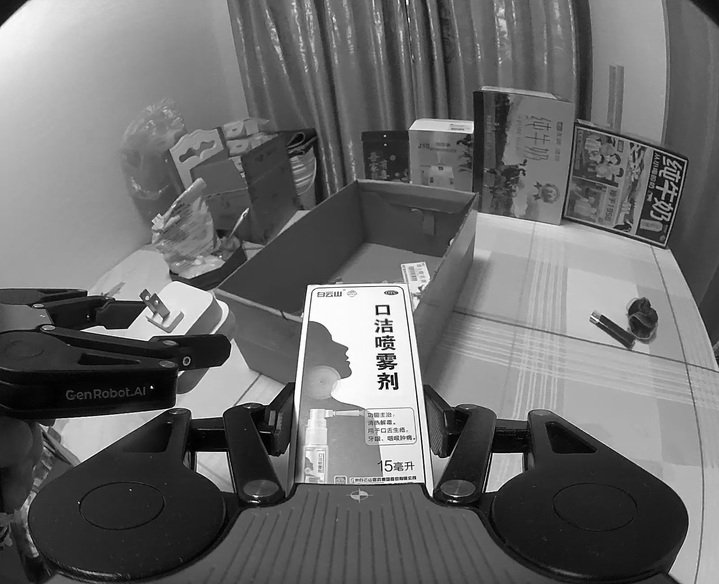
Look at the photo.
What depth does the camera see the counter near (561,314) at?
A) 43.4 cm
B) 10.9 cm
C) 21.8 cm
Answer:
A
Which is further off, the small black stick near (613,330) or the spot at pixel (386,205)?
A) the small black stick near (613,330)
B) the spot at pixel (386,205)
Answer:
B
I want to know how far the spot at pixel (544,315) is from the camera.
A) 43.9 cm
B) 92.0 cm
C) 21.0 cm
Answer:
A
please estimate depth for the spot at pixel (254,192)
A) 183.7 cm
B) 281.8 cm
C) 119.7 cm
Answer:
C
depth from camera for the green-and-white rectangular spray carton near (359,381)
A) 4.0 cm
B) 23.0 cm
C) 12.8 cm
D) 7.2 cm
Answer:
C
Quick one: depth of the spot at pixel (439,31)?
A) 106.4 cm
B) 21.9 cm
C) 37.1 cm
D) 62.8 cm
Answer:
A
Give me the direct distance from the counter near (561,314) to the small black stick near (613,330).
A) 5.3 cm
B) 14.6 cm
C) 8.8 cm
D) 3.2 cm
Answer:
C
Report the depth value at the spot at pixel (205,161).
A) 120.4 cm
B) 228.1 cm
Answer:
A
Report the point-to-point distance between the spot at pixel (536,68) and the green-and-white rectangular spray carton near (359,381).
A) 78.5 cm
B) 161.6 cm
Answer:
B
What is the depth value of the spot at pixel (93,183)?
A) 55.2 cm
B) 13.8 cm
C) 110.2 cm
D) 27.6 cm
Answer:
C
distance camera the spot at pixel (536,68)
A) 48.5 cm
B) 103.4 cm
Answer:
B
